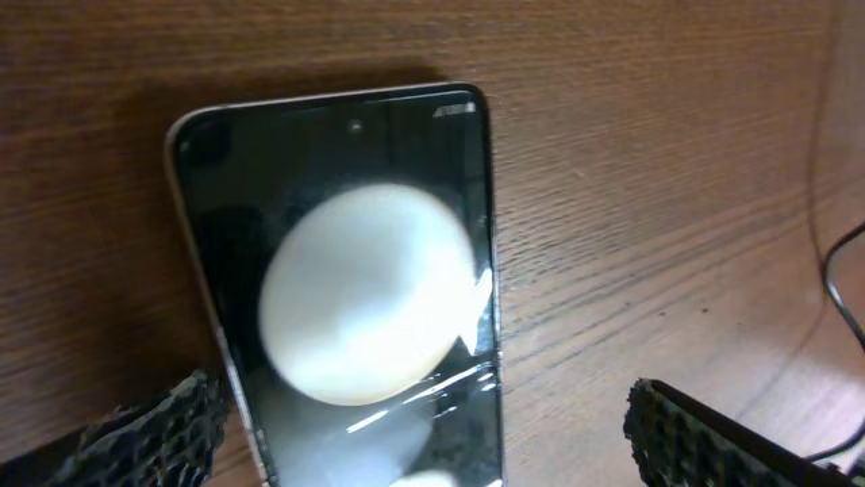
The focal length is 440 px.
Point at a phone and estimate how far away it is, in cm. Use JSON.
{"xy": [277, 157], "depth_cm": 8.4}
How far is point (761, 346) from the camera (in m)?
0.285
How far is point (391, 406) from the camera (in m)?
0.114
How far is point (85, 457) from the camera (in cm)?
6.0
